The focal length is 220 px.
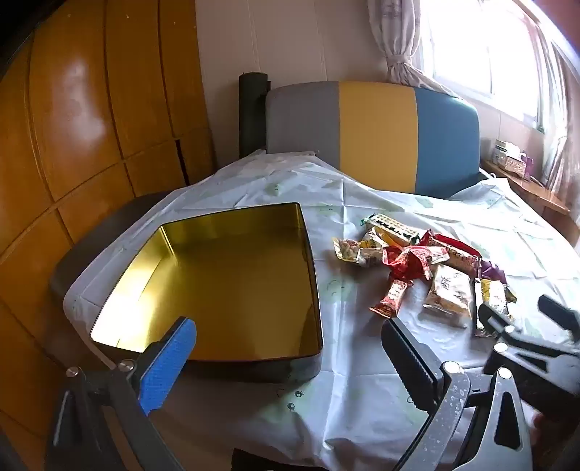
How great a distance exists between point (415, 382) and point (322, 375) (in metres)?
0.14

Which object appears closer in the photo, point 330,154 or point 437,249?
point 437,249

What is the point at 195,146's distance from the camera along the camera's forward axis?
1.19m

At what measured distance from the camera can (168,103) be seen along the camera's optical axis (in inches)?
34.55

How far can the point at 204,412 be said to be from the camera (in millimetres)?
167

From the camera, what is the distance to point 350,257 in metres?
0.30

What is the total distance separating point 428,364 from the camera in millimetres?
62

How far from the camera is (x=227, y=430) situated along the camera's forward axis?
153mm

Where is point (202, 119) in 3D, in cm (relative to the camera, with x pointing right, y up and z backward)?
(-56.4, 88.1, -119.7)

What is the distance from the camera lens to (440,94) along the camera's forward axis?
672mm

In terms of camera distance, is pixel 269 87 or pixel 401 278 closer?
pixel 401 278

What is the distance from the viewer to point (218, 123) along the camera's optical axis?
1281mm

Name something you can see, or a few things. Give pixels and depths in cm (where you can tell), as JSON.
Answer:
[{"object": "square tin", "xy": [225, 286], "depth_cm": 30.4}, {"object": "wooden wardrobe", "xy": [73, 144]}]

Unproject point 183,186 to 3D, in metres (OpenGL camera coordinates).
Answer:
(-0.608, 0.384, -1.150)

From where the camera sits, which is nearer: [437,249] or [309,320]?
[309,320]

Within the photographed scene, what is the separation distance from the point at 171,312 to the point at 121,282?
0.09 metres

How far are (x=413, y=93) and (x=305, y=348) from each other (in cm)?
113.7
